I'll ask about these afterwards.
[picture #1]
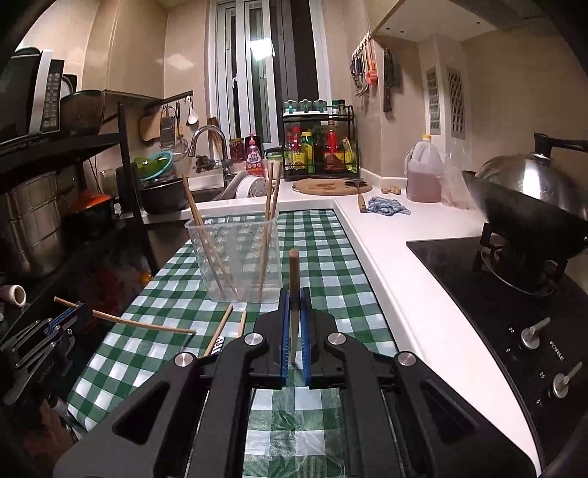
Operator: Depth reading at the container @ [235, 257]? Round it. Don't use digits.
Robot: thirty-six centimetres
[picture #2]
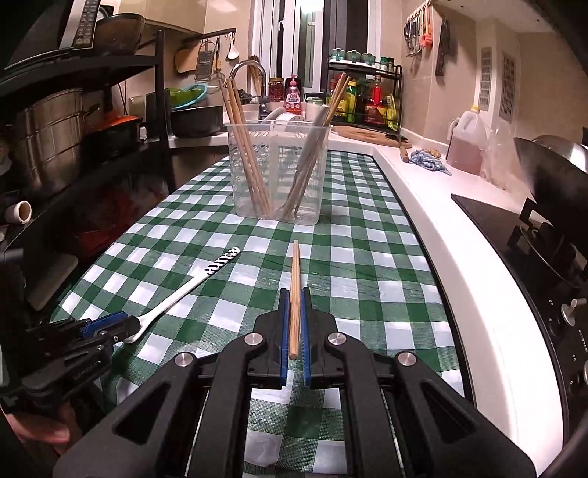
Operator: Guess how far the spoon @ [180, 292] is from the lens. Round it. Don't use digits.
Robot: twenty-three centimetres
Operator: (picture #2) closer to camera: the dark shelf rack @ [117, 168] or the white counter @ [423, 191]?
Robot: the white counter
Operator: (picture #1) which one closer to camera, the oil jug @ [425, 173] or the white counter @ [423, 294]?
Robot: the white counter
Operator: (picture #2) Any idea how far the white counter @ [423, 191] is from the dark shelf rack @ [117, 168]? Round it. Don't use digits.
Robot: eighty-nine centimetres
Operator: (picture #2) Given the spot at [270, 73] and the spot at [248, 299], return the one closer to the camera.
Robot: the spot at [248, 299]
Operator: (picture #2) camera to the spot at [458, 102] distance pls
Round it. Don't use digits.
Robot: fifty-nine centimetres
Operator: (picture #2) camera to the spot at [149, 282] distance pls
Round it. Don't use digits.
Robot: twenty-four centimetres
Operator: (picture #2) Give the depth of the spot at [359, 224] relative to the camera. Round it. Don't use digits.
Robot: thirty-six centimetres
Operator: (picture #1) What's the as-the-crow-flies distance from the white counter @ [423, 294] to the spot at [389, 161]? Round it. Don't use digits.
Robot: seventy-one centimetres
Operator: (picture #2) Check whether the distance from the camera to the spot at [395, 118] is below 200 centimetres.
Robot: yes
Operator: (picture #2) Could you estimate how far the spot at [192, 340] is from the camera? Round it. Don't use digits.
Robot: eighteen centimetres
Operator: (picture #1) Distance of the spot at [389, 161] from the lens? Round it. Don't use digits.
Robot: eighty-three centimetres
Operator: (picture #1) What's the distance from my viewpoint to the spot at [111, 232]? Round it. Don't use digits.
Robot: sixty-eight centimetres
